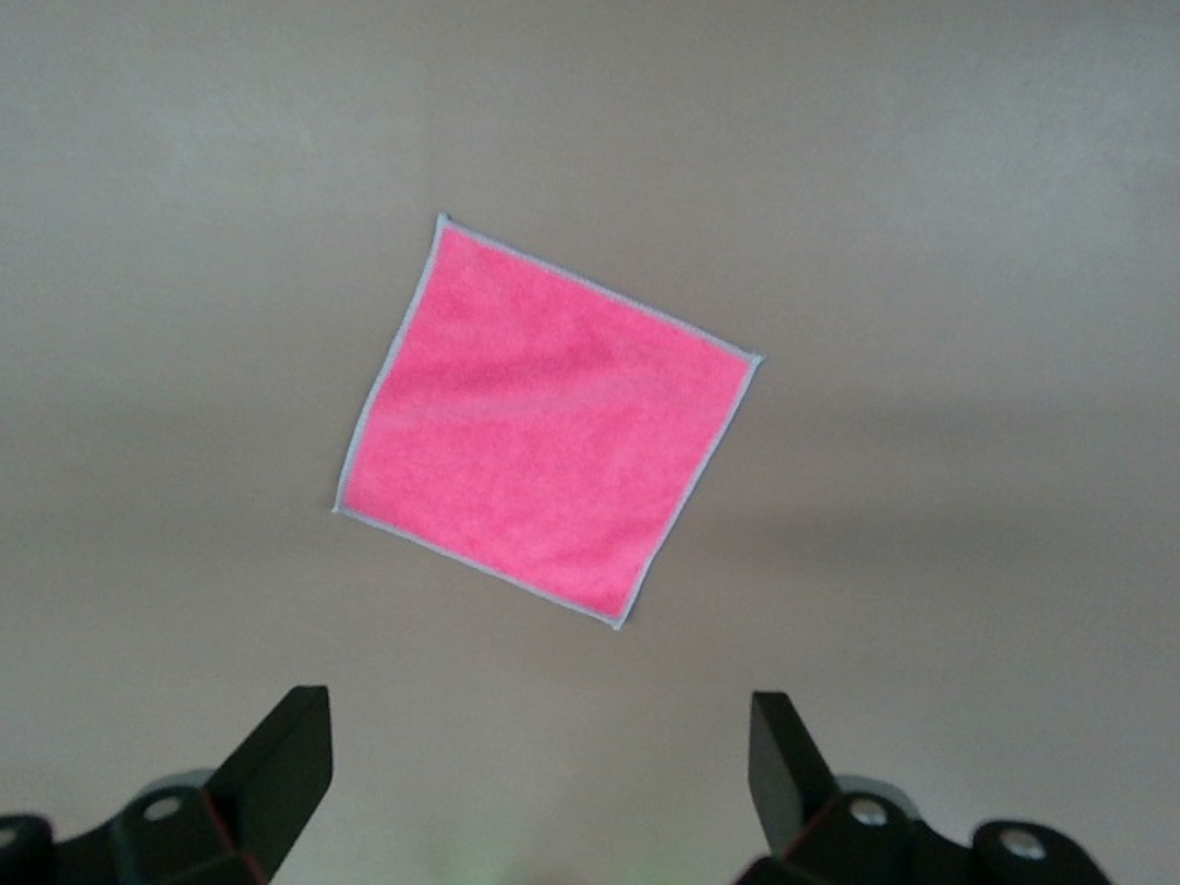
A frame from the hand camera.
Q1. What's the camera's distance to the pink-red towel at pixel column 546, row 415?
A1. 52 centimetres.

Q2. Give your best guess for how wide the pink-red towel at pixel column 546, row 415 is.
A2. 24 centimetres.

